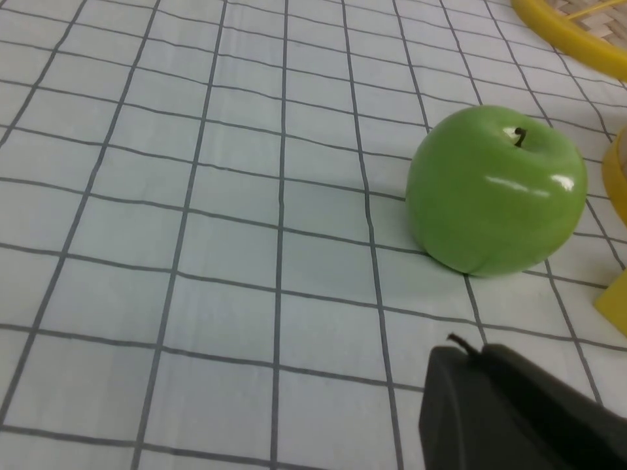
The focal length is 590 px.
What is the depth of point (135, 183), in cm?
30.0
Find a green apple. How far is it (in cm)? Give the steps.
Pixel: (496, 176)
Edge pixels: (460, 271), (527, 116)
Size in pixels = √((527 − 460)² + (271 − 116)²) = 169 px
True size ≈ 7.9 cm
Distance = focal length × true size ÷ size in pixels = 590 × 7.9 ÷ 169 = 27.6 cm
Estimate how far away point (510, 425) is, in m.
0.089
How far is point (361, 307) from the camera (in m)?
0.272
